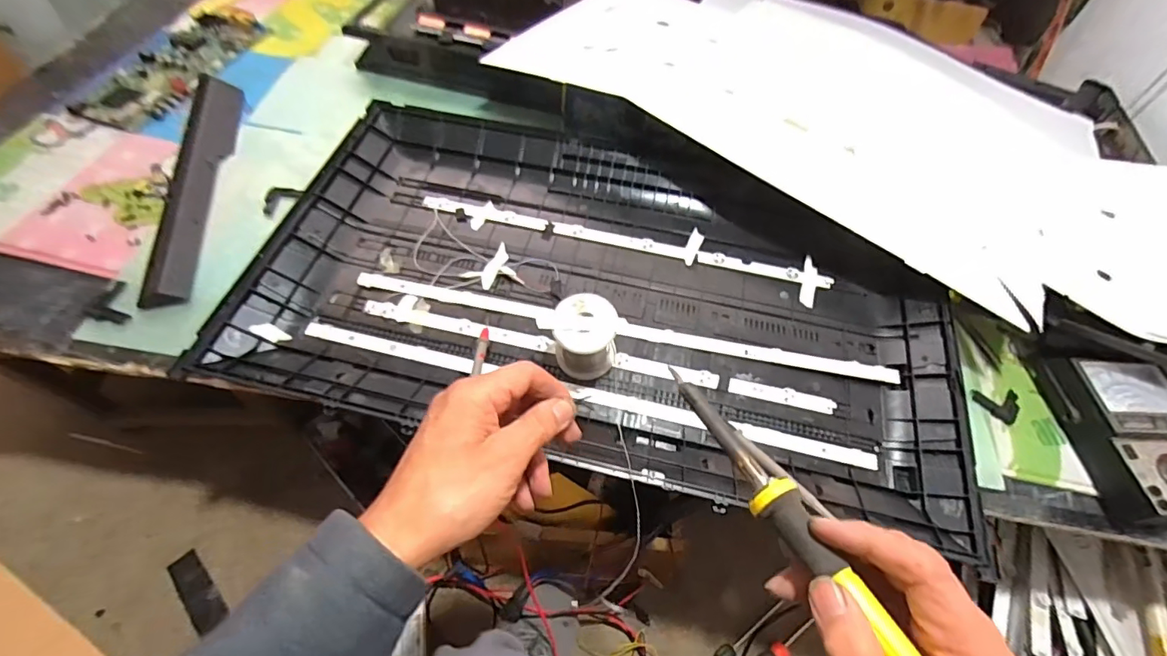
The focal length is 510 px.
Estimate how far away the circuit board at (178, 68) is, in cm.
75.2
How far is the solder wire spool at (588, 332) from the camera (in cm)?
50.0
